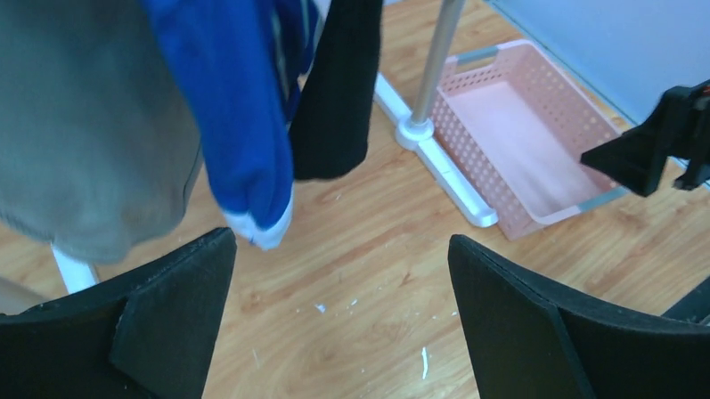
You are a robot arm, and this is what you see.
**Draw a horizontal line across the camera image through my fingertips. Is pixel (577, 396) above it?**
No.

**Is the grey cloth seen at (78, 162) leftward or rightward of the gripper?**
Left.

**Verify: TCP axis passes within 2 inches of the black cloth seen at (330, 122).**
Yes.

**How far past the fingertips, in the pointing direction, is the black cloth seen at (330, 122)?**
~9.8 centimetres.

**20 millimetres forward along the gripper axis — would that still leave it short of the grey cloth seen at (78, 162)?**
Yes.

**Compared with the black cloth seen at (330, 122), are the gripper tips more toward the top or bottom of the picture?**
Bottom.

